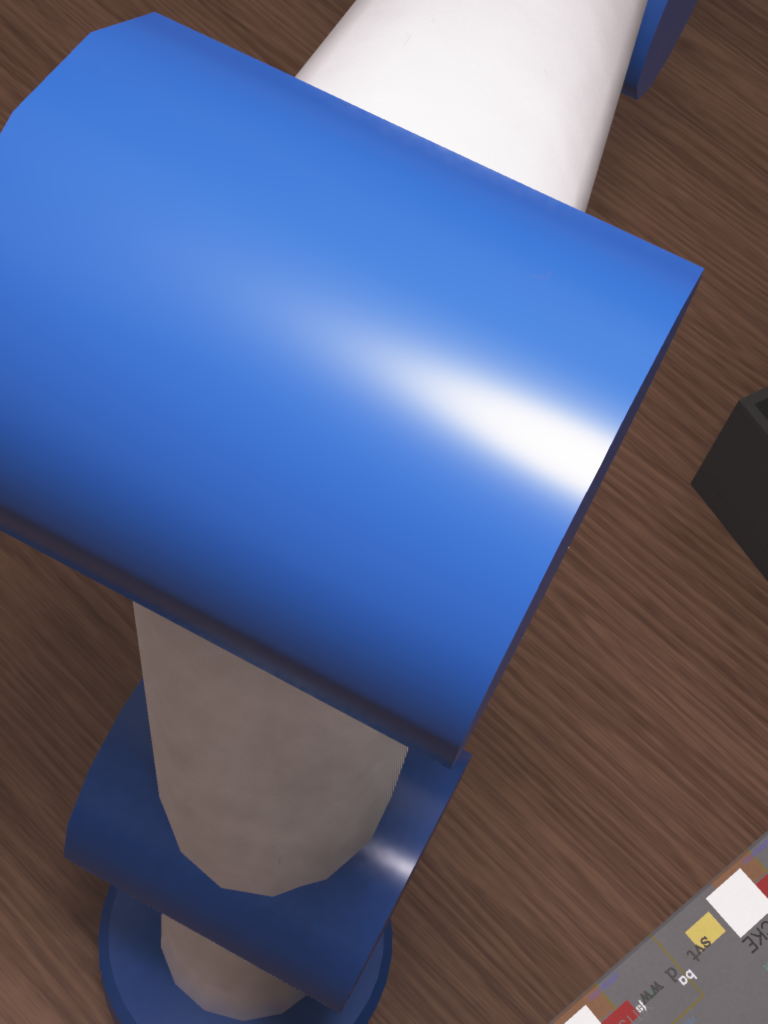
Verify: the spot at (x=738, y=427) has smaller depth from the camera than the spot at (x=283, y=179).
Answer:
No.
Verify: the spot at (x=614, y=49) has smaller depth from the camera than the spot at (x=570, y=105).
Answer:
No.
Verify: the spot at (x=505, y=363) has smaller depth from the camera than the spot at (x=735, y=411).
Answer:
Yes.
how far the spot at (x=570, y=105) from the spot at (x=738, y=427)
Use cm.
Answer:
43.6 cm.
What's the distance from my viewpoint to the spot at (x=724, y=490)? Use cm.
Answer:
74.1 cm.
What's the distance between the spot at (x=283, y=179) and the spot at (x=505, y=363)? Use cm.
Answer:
4.2 cm.
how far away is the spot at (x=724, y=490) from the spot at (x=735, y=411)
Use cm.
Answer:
5.0 cm.
